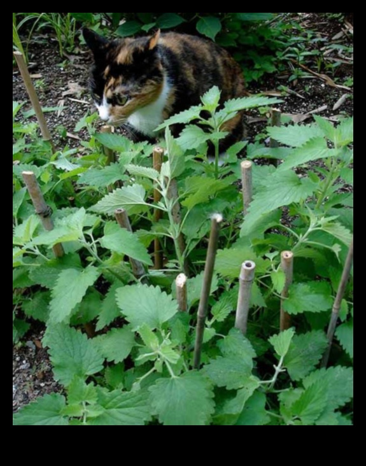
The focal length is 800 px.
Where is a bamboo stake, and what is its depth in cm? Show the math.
Pixel: (206, 286)
Opposite edges: (195, 368), (218, 214)
Apparent size = √((218 - 195)² + (368 - 214)²) = 156 px
Physical size ≈ 17.1 cm
Depth = focal length · physical size / apparent size = 800 · 17.1 / 156 = 87.7 cm
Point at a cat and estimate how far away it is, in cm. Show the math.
Pixel: (160, 80)
Opposite edges: (90, 75), (244, 86)
Apparent size = √((244 - 90)² + (86 - 75)²) = 154 px
Physical size ≈ 28.9 cm
Depth = focal length · physical size / apparent size = 800 · 28.9 / 154 = 150.1 cm
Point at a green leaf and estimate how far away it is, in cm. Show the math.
Pixel: (183, 400)
Opposite edges: (150, 399), (212, 401)
Apparent size = √((212 - 150)² + (401 - 399)²) = 62 px
Physical size ≈ 7.3 cm
Depth = focal length · physical size / apparent size = 800 · 7.3 / 62 = 94.2 cm
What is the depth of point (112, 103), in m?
1.473
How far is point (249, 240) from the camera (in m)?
1.087
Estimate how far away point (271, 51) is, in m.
1.889
